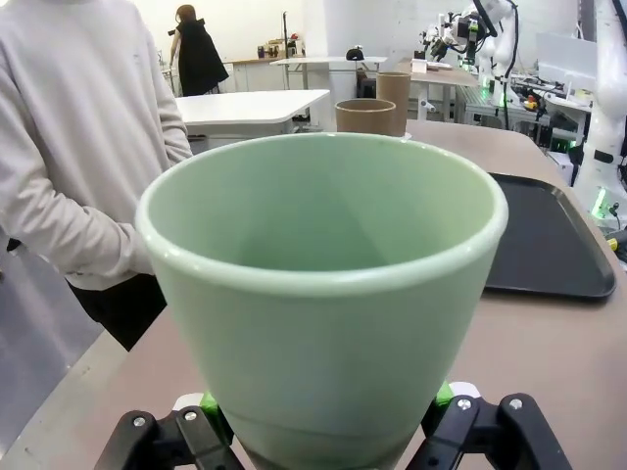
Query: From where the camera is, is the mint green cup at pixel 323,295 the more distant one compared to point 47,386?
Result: No
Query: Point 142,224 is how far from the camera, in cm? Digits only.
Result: 6.7
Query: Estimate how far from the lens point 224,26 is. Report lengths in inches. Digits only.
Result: 166.4
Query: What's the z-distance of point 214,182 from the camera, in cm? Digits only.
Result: 10.3
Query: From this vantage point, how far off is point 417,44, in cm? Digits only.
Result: 446.1
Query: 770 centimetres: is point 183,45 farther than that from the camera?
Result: No
